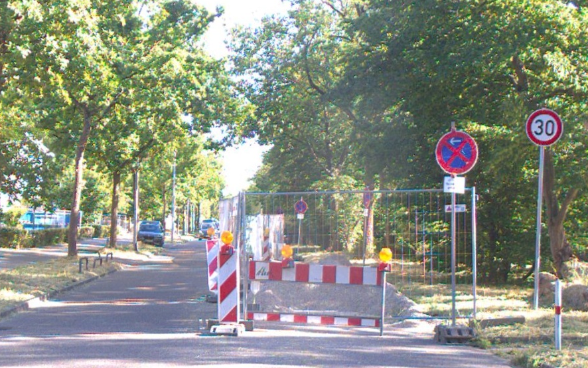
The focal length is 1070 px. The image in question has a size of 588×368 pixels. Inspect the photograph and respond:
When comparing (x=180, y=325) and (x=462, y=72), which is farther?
(x=462, y=72)

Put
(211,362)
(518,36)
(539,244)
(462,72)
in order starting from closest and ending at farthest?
(211,362) < (518,36) < (462,72) < (539,244)

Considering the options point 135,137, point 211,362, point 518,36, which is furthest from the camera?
point 135,137

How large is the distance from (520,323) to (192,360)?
5724 millimetres

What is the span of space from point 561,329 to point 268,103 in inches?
1633

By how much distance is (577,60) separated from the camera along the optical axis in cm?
2286

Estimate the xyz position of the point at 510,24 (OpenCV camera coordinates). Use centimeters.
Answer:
(440, -308, 2261)

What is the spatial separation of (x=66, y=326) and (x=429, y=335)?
5.66m

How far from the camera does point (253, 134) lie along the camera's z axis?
57.5m

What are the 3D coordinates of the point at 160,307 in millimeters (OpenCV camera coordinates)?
(-2589, 2276, 20629)

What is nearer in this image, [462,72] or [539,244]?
[462,72]

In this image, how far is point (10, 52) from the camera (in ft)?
78.5

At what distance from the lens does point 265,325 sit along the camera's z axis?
16.7 m

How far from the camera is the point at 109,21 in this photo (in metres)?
25.2

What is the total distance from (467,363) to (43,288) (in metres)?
13.1

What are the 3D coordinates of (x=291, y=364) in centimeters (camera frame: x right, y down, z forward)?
(-3, 194, 1211)

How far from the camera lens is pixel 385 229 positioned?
1956 inches

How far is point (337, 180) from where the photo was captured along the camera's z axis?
53620 mm

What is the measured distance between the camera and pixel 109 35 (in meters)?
24.6

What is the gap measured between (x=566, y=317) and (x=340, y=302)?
560 centimetres

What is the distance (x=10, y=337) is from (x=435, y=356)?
6069 millimetres

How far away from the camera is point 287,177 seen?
226 ft
